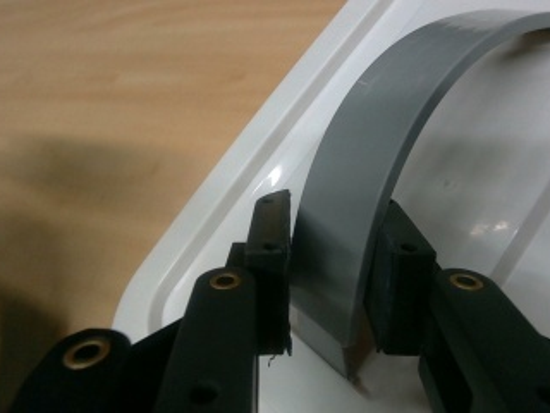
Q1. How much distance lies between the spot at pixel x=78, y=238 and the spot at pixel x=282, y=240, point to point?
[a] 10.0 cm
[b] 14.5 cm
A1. [b]

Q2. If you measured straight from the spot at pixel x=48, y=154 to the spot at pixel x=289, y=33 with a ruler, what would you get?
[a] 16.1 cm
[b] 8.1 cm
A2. [a]

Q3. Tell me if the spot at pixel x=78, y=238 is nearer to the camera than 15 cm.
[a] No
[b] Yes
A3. [a]

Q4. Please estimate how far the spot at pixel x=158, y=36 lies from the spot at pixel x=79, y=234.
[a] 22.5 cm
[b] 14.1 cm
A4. [b]

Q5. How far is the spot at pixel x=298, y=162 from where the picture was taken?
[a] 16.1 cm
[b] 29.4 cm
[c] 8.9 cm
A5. [a]

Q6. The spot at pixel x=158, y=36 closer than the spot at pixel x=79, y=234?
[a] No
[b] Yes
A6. [a]

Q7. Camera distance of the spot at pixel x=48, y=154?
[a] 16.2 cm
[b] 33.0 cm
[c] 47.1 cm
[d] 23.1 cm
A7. [d]

